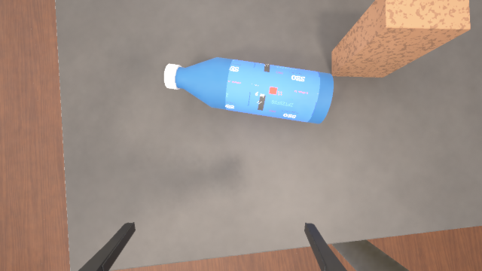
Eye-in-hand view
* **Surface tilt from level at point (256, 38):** 0 deg
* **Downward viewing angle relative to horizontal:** 85 deg
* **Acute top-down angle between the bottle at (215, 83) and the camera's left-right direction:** 9 deg
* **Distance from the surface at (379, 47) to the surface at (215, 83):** 17.2 centimetres
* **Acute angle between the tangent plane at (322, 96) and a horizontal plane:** 12 deg
